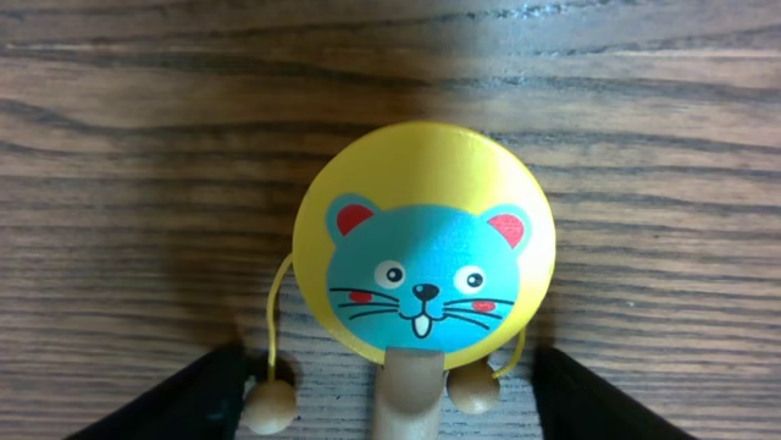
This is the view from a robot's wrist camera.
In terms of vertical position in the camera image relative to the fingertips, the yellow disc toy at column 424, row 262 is further up.
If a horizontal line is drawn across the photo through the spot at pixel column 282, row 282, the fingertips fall below it.
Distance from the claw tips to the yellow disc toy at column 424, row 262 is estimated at 3.4 centimeters.
